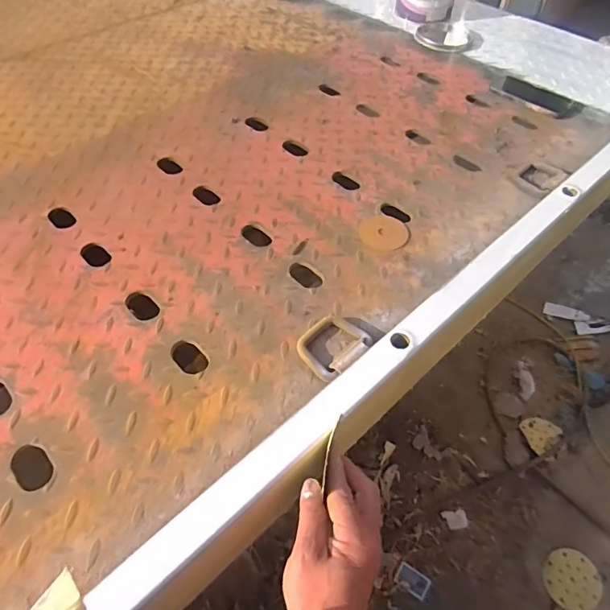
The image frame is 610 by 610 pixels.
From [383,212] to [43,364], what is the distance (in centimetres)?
53.0

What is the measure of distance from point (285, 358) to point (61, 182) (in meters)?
0.520

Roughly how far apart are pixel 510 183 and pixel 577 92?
0.403 metres

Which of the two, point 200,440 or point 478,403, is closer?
point 200,440

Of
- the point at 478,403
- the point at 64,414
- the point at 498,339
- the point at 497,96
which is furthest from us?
the point at 498,339

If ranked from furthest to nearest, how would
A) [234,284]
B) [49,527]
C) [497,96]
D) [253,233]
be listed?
1. [497,96]
2. [253,233]
3. [234,284]
4. [49,527]

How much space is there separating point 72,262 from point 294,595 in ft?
1.721

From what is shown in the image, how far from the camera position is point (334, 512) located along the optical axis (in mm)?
415

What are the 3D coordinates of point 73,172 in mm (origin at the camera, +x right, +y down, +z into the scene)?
(-398, -228, 793)

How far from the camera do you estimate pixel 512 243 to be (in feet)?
2.069

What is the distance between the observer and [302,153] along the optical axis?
2.758ft

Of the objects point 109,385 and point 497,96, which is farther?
point 497,96

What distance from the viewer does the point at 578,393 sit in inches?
59.81

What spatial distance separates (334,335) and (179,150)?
1.583 ft

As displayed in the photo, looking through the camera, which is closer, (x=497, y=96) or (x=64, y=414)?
(x=64, y=414)

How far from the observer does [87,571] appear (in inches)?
16.93

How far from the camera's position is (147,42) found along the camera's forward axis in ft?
3.645

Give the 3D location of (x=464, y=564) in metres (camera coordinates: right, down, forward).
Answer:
(0.438, 0.712, 1.265)

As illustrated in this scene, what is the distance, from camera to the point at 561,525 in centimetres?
130.3

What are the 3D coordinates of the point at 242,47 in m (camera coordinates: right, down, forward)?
(-0.148, -0.614, 1.098)

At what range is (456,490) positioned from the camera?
1393 millimetres

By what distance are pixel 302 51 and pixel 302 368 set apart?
33.68 inches

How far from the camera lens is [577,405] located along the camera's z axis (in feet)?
4.902
